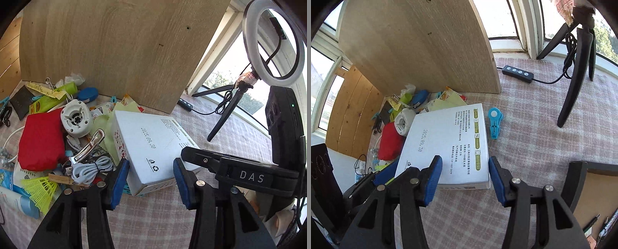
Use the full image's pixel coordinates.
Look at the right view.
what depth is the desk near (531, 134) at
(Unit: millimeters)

173 mm.

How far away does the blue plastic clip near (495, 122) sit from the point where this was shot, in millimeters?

187 mm.

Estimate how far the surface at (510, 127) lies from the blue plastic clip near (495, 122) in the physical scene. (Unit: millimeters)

33 mm.

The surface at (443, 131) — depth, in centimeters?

15.7 cm.

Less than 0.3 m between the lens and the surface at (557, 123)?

Yes.

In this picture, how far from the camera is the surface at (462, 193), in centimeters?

19.4 cm.

